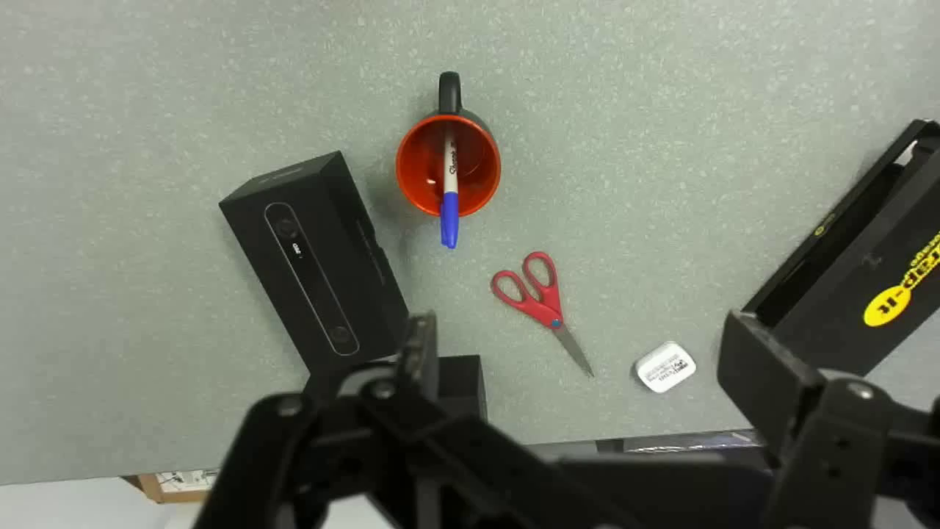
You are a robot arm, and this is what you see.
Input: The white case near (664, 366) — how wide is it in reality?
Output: Best guess: 6.4cm.
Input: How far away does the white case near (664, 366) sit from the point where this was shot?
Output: It's about 61.8cm away.
